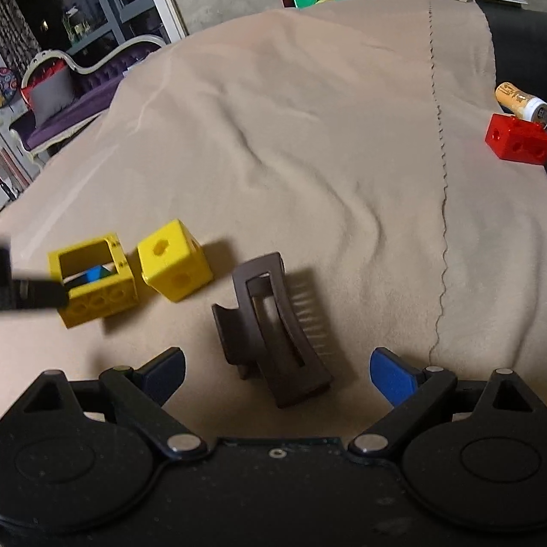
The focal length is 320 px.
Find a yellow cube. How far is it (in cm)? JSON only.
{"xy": [175, 266], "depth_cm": 18.6}
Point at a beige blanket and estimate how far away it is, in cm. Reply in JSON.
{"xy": [324, 134], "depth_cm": 29.0}
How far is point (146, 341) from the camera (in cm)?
20.1
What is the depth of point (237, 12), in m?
0.64
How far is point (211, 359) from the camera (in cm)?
18.2
